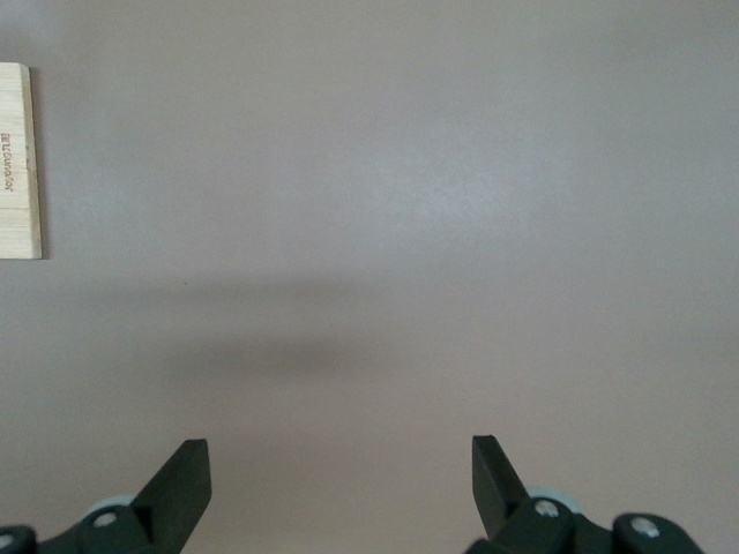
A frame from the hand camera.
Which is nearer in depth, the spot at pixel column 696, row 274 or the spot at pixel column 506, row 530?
Looks like the spot at pixel column 506, row 530.
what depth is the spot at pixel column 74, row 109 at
About 555 mm.
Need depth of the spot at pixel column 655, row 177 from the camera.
565 mm from the camera.
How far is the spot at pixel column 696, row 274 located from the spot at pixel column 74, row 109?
About 825 mm apart.
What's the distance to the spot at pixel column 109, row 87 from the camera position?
Looks like 552 mm.
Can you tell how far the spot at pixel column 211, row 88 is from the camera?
553 mm from the camera.
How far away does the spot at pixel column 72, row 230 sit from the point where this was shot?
About 572 mm from the camera.
